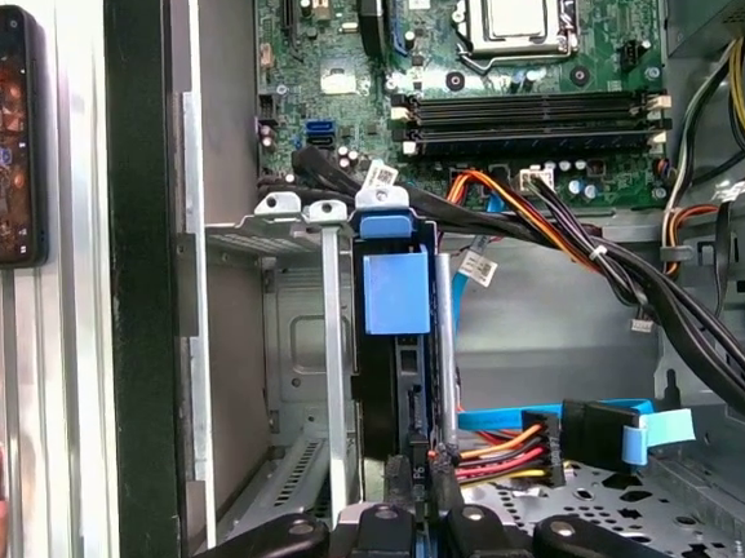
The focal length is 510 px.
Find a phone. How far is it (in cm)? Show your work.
Location: (9, 238)
Endpoints: (10, 5), (10, 268)
Size in pixels = 268 - 5 = 263 px
Physical size ≈ 16.6 cm
Depth = focal length × physical size / size in pixels = 510 × 16.6 / 263 = 32.2 cm
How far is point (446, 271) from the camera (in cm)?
17.5
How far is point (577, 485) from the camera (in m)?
0.268
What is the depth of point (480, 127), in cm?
30.1
